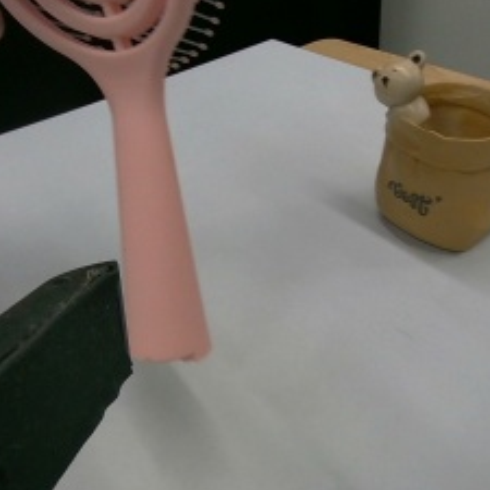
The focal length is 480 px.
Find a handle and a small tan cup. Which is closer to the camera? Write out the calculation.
Handle: pixel (164, 312), depth ≈ 16.4 cm
Small tan cup: pixel (449, 157), depth ≈ 24.7 cm
Compare the depths: 16.4 < 24.7
Answer: handle
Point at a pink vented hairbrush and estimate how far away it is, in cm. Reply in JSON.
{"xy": [112, 25], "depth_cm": 14.7}
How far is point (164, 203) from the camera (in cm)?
16.0
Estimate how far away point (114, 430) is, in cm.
21.7
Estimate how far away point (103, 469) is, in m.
0.203
